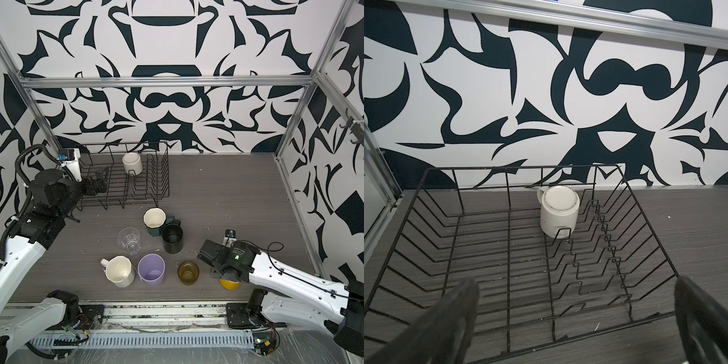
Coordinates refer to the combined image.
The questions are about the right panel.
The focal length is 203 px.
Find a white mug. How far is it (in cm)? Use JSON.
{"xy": [559, 210], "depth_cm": 41.4}
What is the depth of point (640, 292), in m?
0.429
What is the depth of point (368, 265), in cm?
38.3
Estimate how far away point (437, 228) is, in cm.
46.2
